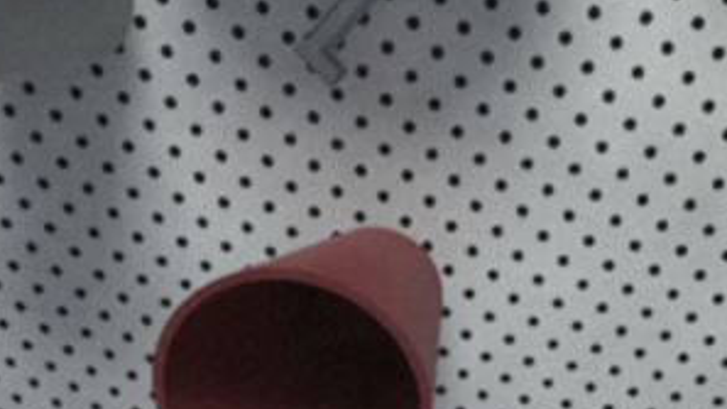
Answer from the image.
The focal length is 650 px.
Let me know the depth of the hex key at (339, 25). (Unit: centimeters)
24.3 cm
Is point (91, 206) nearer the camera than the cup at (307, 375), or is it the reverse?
the cup at (307, 375)
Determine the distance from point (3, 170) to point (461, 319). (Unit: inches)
7.5 in
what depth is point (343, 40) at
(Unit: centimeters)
25.2 cm
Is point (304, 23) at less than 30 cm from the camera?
yes
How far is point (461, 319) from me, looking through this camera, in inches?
10.3 in
